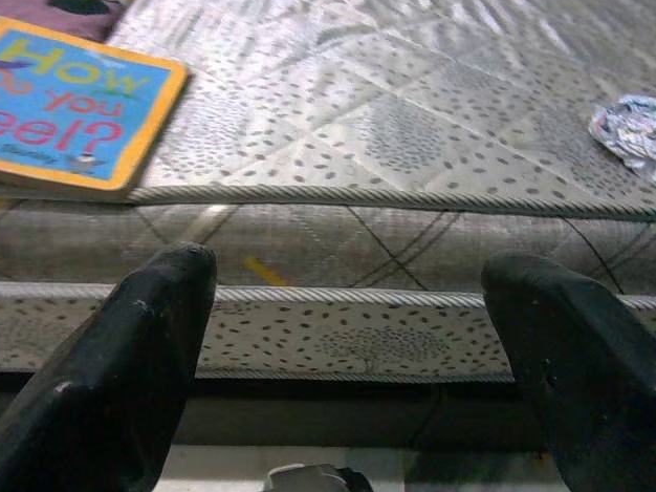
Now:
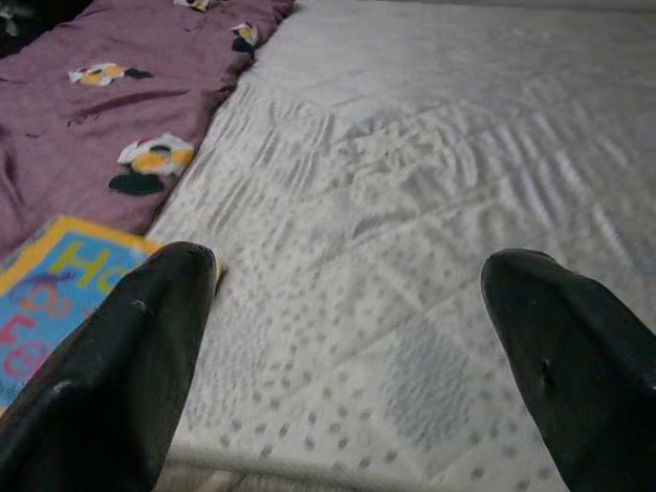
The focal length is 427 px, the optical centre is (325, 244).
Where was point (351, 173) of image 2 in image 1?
[307, 2]
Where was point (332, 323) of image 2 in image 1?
[306, 102]
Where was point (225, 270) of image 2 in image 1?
[191, 74]
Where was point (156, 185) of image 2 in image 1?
[100, 7]
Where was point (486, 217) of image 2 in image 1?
[442, 28]
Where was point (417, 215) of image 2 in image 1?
[377, 29]
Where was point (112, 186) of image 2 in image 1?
[49, 3]
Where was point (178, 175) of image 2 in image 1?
[123, 4]
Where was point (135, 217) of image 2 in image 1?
[84, 32]
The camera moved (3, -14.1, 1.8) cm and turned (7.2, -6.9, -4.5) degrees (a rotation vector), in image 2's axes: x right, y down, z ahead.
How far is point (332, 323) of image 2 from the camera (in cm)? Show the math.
In image 1: (306, 102)
Lens distortion: small
Without the rotation = (306, 102) rotated by (-7.2, 6.9, 4.5) degrees = (366, 160)
Parallax in y = 160 - 323 = -163 px
Pixels from centre = 160 - 244 = -84 px
Depth = (focal length · move down - pixels from centre · move ahead) / parallax = (427 · (-14.1) - (-84) · 1.8) / (-163) = (-6020.7 - (-151.2)) / (-163) = -5869.5 / (-163) = 36.0 cm
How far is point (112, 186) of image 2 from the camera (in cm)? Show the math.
In image 1: (49, 3)
Lens distortion: small
Without the rotation = (49, 3) rotated by (-7.2, 6.9, 4.5) degrees = (145, 65)
Parallax in y = 65 - 186 = -121 px
Pixels from centre = 65 - 244 = -179 px
Depth = (focal length · move down - pixels from centre · move ahead) / parallax = (427 · (-14.1) - (-179) · 1.8) / (-121) = (-6020.7 - (-322.2)) / (-121) = -5698.5 / (-121) = 47.1 cm
